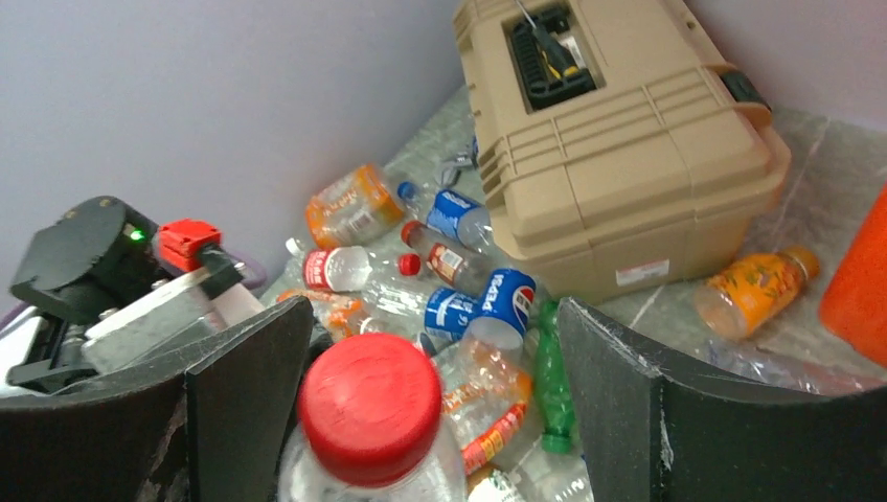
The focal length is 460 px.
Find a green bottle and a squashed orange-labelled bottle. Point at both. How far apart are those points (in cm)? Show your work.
Green bottle: at (549, 381), depth ≈ 47.6 cm
Squashed orange-labelled bottle: at (752, 290), depth ≈ 42.7 cm
Gap in the image plane ≈ 20.8 cm
Depth gap = 47.6 - 42.7 = 4.9 cm
Straight-line distance = √(gap in the image plane² + depth gap²) = √(20.8² + 4.9²) = 21.4 cm
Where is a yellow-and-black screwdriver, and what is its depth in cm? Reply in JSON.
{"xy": [555, 52], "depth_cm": 46.5}
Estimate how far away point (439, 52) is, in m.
0.813
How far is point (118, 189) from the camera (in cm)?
58.6
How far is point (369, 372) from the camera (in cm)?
10.3
